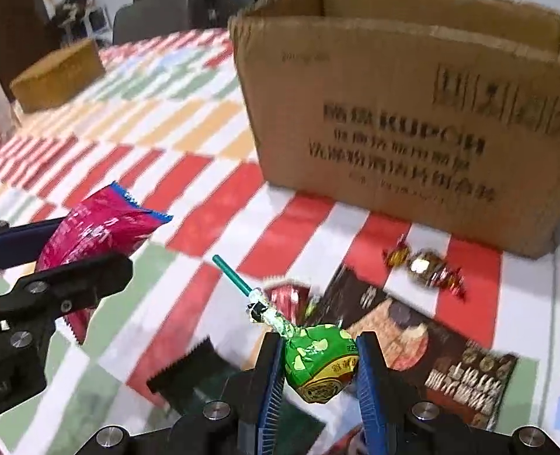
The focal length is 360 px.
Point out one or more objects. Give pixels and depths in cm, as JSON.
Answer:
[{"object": "dark biscuit pack", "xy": [431, 352], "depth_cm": 17.1}, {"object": "dark green packet", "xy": [198, 372], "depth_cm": 19.4}, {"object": "green lollipop", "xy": [320, 361], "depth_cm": 10.3}, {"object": "gold-wrapped candy", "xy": [425, 267], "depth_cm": 21.6}]

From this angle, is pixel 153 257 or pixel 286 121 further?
pixel 153 257

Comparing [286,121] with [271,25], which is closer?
[271,25]

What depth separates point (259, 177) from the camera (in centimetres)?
33.1

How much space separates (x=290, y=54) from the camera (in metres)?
0.202

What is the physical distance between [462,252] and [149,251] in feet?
0.818

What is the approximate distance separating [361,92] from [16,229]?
197mm

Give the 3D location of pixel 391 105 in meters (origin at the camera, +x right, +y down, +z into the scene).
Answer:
(0.063, -0.071, 0.192)

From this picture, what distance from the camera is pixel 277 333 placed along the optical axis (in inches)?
4.41

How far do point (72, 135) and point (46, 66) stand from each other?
30.4 cm

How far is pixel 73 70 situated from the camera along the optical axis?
2.123ft

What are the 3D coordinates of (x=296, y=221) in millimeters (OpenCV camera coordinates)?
(13, -5, 284)

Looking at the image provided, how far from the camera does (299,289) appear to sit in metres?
0.223

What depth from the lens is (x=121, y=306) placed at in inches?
10.22

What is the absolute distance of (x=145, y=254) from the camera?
0.958 feet

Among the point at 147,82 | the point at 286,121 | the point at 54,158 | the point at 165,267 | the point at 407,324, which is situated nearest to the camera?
the point at 407,324

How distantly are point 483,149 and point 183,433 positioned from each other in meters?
0.197

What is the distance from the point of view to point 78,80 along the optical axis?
2.189 ft
